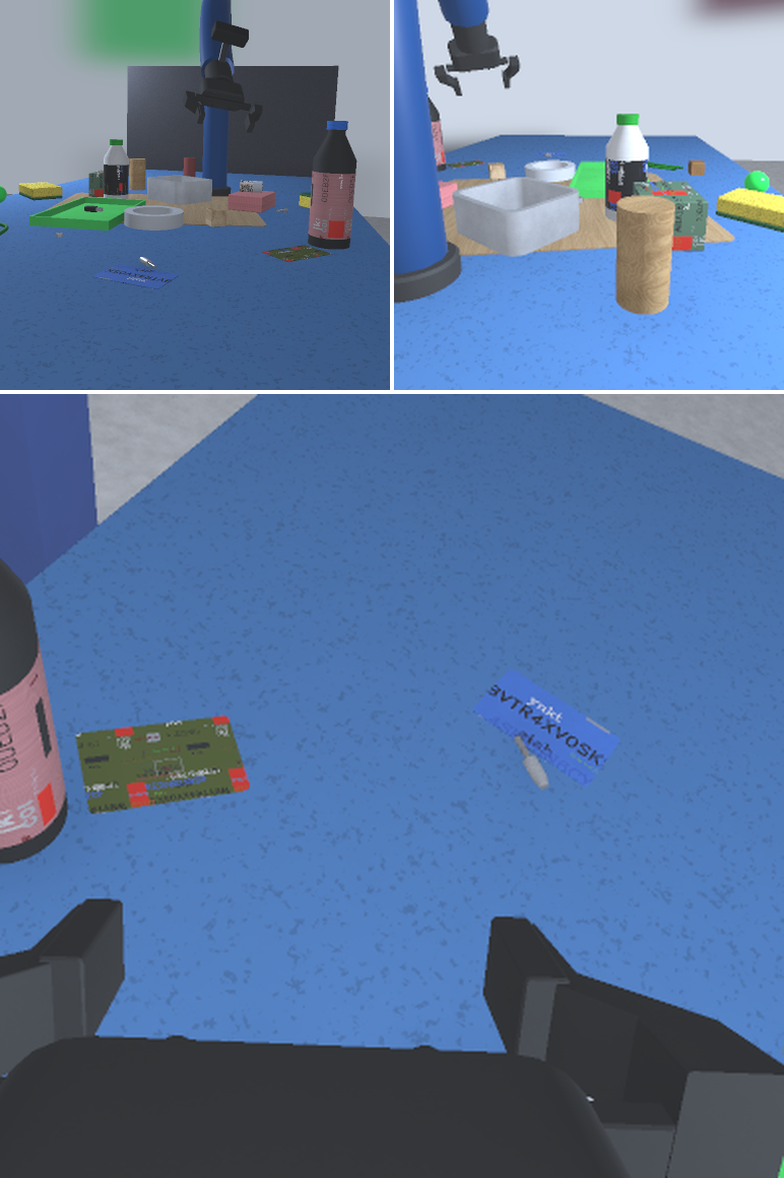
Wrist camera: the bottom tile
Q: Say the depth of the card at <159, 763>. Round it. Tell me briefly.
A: Relative to the camera, the card at <159, 763> sits at a depth of 40 cm.
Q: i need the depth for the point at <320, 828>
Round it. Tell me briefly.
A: The point at <320, 828> appears at a camera distance of 41 cm.
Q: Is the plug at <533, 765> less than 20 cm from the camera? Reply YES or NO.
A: NO
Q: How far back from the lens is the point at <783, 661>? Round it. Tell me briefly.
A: The distance from the camera to the point at <783, 661> is 60 cm.
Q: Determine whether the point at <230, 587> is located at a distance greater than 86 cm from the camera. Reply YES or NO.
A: NO
